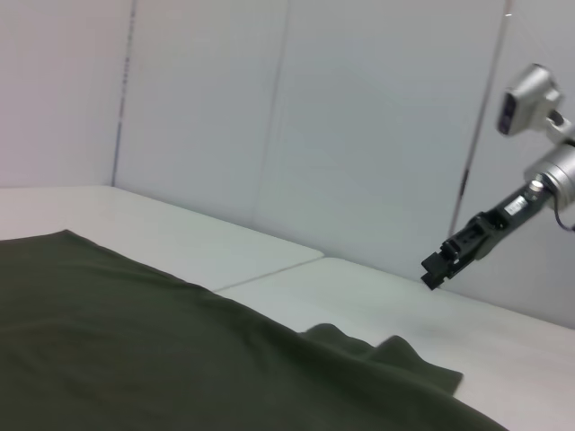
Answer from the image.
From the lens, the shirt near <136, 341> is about 20.6 inches away.
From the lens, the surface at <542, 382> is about 23.6 inches away.
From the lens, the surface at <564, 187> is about 23.7 inches away.
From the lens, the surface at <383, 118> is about 37.0 inches away.
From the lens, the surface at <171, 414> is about 16.4 inches away.
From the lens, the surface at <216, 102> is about 43.9 inches away.
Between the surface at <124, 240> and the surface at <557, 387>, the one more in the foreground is the surface at <557, 387>.
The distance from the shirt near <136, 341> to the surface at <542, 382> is 17.0 inches.
